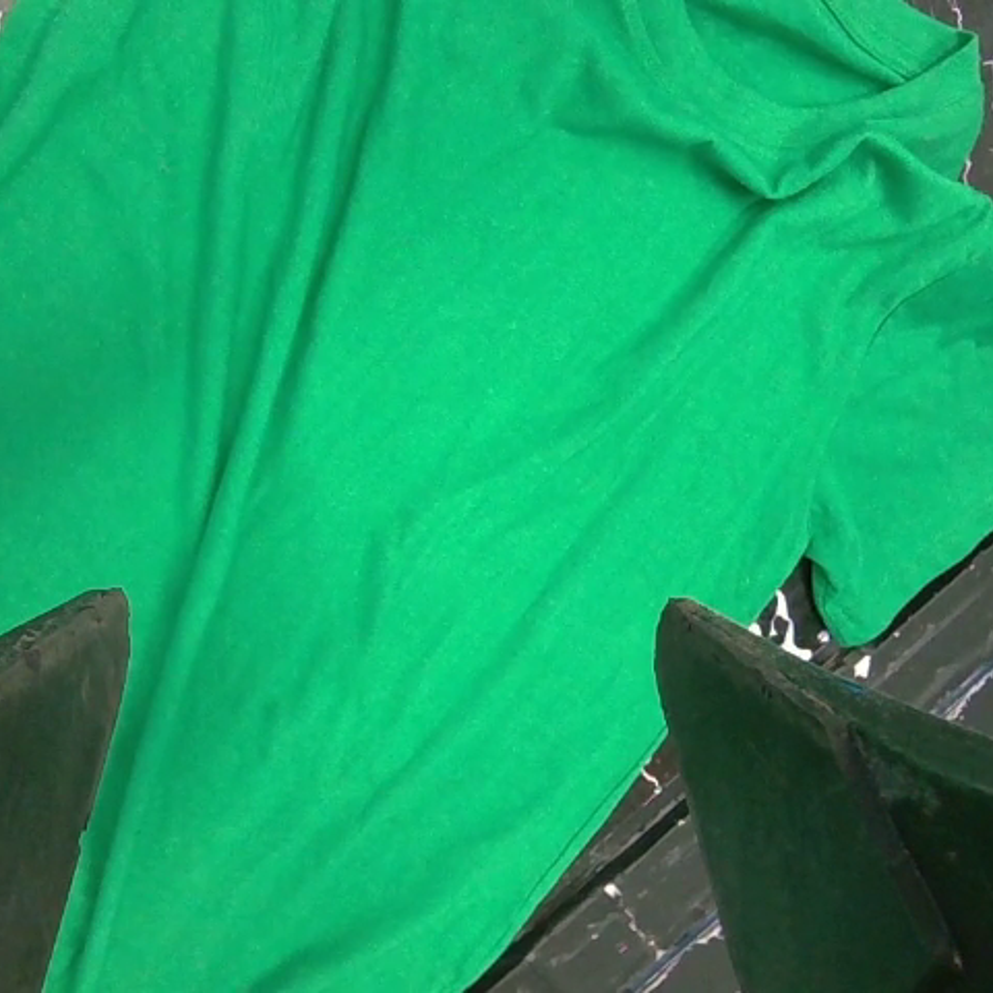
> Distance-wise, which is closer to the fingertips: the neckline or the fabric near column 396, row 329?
the fabric
